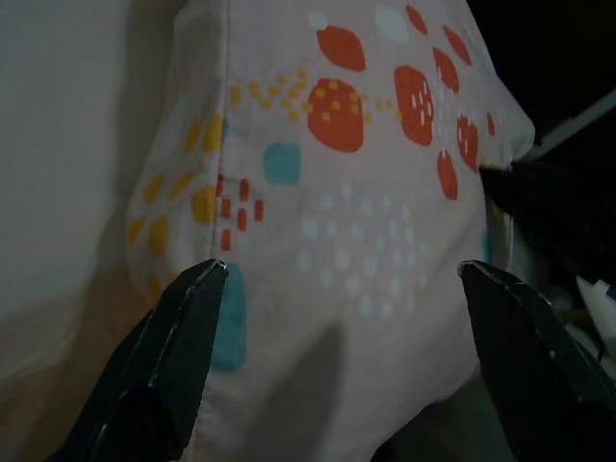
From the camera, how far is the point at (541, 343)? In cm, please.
Roughly 7.4 centimeters from the viewpoint.
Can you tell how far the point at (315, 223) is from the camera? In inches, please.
The depth is 6.2 inches.
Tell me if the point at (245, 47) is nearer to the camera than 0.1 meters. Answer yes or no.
no
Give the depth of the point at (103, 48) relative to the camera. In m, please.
Maybe 0.256 meters.
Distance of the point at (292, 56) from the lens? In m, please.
Roughly 0.181 meters from the viewpoint.
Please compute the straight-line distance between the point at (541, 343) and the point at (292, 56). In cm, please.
Somewhere around 15.6 centimeters.
